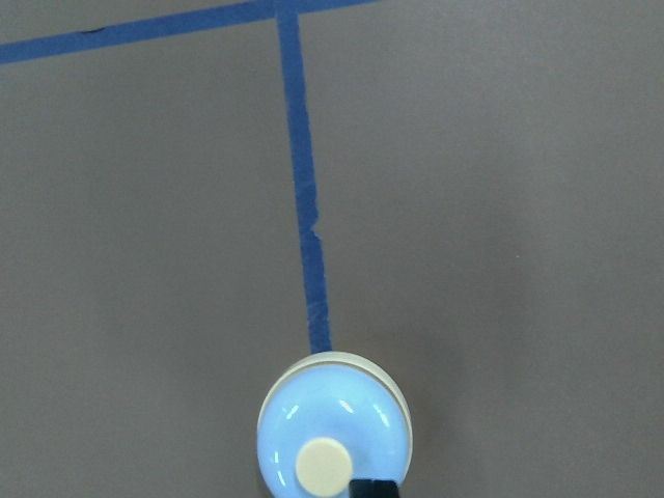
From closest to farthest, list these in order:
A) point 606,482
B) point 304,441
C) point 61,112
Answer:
point 304,441 → point 606,482 → point 61,112

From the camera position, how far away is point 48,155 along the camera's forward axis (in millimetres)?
235

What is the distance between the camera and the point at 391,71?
21.6cm

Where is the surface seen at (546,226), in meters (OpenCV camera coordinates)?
(0.092, -0.009, 0.206)

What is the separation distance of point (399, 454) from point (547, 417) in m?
0.072

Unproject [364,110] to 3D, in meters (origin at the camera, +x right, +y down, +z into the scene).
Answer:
(0.015, -0.062, 0.217)

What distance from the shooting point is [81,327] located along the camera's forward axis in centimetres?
23.1

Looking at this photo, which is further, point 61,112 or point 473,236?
point 61,112

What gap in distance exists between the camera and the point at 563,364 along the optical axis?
204 mm

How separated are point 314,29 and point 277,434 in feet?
0.576

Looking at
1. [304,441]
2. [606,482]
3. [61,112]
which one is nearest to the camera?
[304,441]

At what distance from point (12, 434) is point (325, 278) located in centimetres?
17.3

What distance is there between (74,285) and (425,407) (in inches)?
6.91

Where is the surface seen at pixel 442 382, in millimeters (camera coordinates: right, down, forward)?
(48, 59, 210)

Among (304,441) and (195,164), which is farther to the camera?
(195,164)

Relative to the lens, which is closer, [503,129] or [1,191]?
[503,129]

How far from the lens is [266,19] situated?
223mm

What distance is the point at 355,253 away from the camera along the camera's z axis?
217mm

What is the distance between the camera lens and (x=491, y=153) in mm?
210

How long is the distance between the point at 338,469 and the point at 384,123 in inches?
5.66

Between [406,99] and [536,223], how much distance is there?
79 millimetres

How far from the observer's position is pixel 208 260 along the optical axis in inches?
8.83

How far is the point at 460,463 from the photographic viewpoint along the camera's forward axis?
20.8cm
